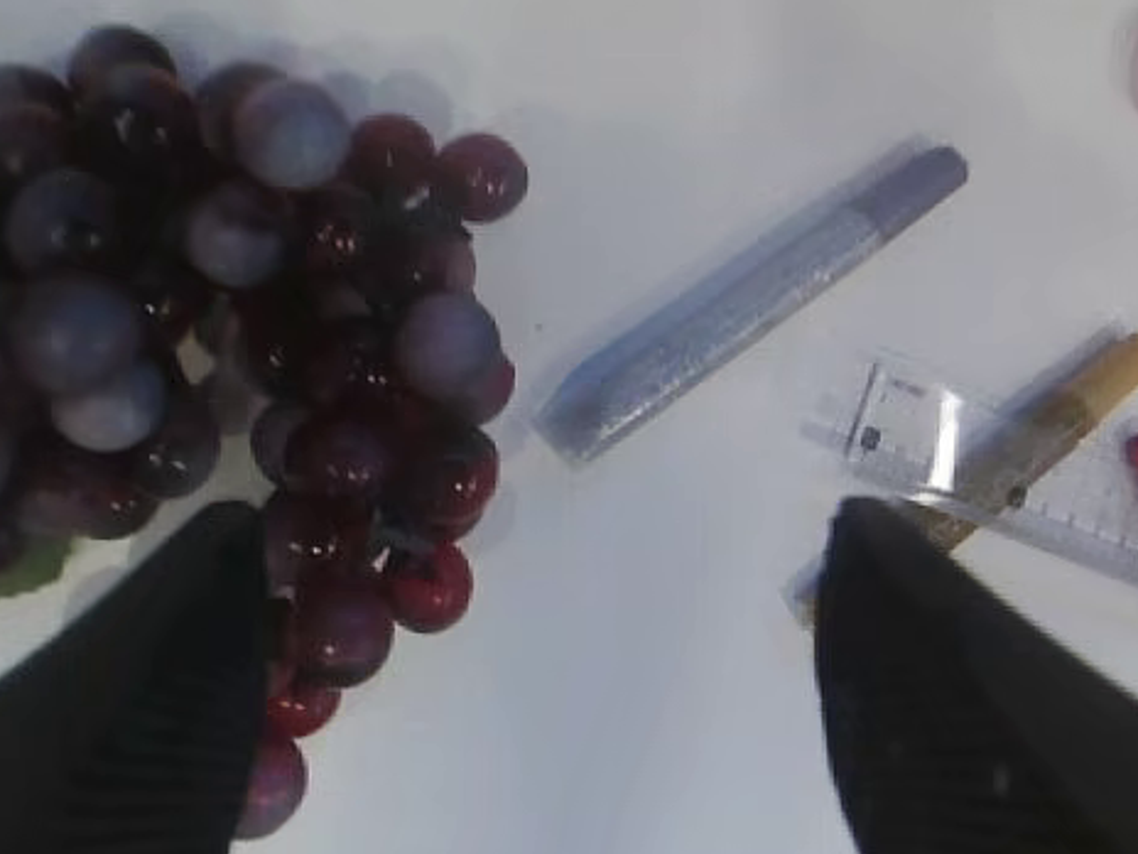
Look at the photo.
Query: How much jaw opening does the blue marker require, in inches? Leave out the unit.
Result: 0.7
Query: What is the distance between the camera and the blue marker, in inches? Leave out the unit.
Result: 10.9
